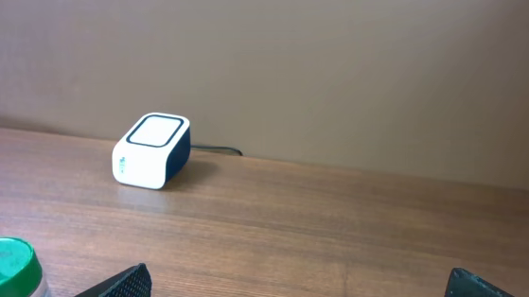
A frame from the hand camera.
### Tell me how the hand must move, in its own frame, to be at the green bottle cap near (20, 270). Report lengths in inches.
8 in to the left; 3 in down; 4 in forward.

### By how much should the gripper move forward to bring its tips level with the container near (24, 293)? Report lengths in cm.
9 cm.

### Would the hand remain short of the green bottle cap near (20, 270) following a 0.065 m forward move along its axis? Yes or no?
Yes.

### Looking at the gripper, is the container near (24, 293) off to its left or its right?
Left.

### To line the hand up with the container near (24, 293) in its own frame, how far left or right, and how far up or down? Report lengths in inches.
8 in to the left; 4 in down.

